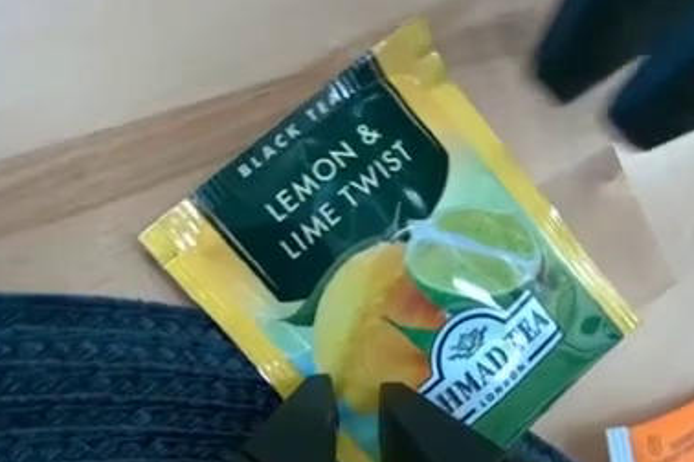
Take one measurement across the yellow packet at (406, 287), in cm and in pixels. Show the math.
True size: about 6.8 cm
Edge pixels: (276, 126), (522, 431)
Apparent size = sqrt((522 - 276)^2 + (431 - 126)^2) = 392 px
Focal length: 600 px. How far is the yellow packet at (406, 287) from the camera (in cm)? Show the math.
Depth = focal length * true size / apparent size = 600 * 6.8 / 392 = 10.4 cm
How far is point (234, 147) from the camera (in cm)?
9.2
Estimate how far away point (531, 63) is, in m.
0.122
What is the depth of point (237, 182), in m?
0.093
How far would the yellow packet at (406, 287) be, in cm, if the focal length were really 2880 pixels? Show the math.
Depth = focal length * true size / apparent size = 2880 * 6.8 / 392 = 50.0 cm
